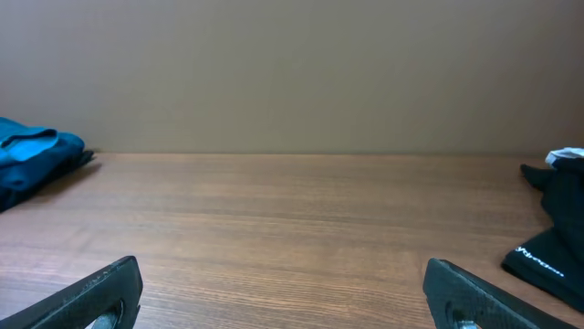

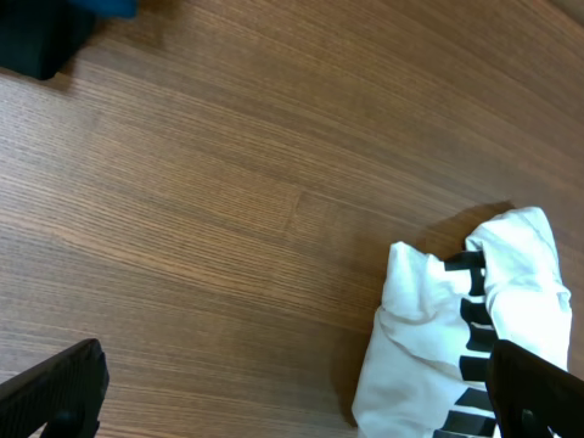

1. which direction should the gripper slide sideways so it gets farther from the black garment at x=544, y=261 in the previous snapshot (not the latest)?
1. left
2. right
1
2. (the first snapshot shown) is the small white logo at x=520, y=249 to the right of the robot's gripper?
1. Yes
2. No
1
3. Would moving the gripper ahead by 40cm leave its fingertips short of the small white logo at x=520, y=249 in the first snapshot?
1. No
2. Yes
1
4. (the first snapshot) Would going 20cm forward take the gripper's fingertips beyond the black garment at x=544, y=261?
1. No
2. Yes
2
